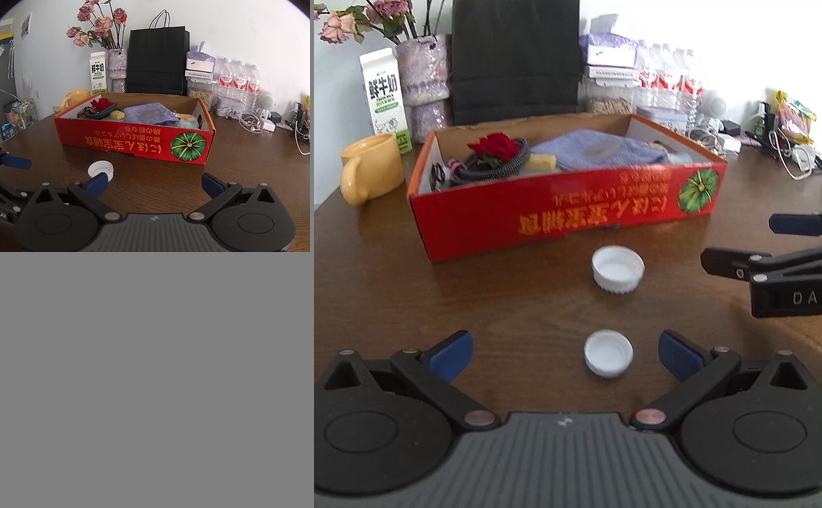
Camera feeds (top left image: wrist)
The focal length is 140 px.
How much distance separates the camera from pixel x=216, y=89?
The estimated depth of pixel x=216, y=89 from the camera is 0.525m.
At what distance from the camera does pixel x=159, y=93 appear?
The camera sees pixel x=159, y=93 at a depth of 0.574m.
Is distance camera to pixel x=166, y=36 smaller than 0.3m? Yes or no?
No.
